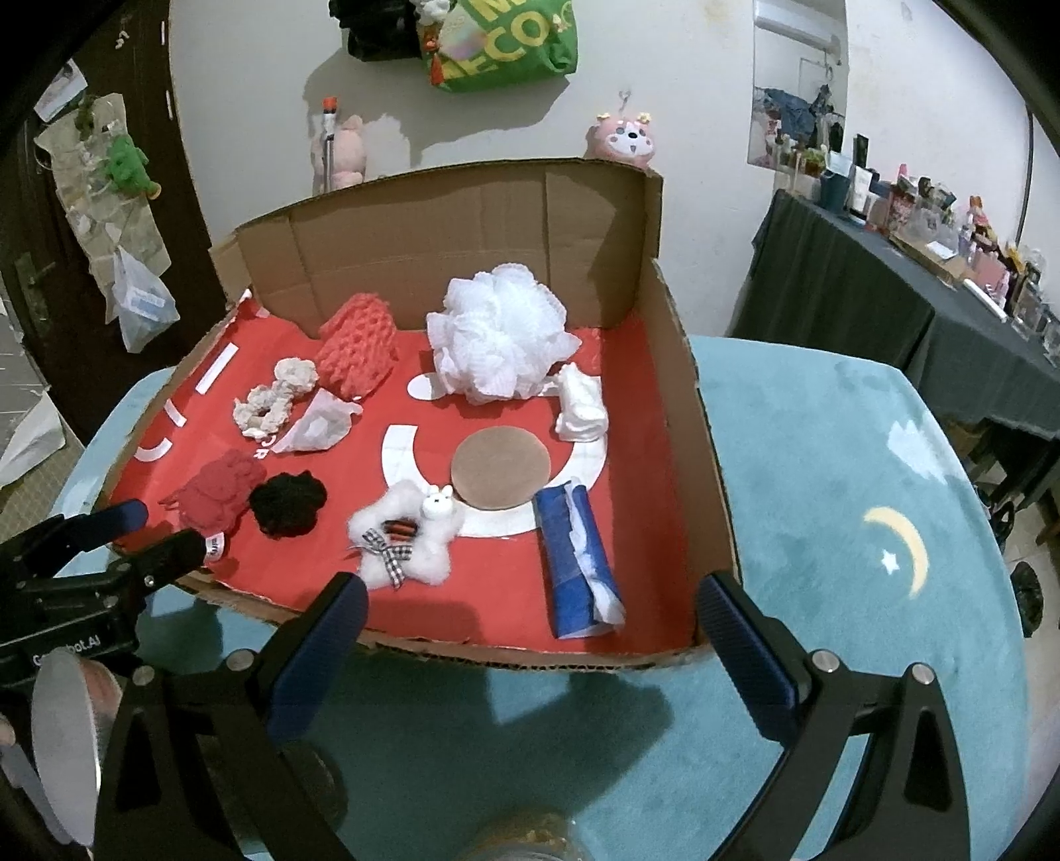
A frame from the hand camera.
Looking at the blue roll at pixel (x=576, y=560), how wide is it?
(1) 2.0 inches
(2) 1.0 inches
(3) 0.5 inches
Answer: 2
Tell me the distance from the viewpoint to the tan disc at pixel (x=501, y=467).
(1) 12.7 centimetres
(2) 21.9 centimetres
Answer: 2
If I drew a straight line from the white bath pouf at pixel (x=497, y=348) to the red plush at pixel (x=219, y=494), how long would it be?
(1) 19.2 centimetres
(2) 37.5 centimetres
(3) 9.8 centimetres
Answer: 1
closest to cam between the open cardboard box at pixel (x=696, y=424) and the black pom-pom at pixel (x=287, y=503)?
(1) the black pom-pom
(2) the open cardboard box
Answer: 2
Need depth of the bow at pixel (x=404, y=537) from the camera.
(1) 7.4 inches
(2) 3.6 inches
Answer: 1
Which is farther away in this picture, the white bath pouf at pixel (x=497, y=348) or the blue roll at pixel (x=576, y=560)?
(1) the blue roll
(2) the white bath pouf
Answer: 2
